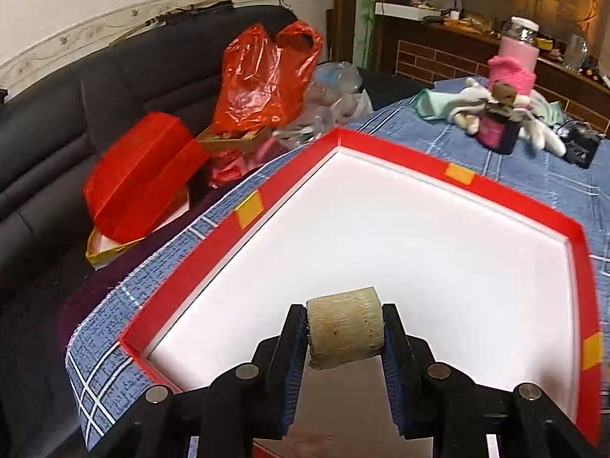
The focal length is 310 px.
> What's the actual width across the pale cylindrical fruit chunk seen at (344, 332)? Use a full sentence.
The width of the pale cylindrical fruit chunk seen at (344, 332) is 2.6 centimetres.
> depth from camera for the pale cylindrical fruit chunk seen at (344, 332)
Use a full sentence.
Relative to the camera, the pale cylindrical fruit chunk seen at (344, 332) sits at a depth of 10.1 centimetres.
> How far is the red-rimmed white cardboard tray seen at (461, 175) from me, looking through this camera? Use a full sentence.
Measured from the camera, the red-rimmed white cardboard tray seen at (461, 175) is 26.0 centimetres away.
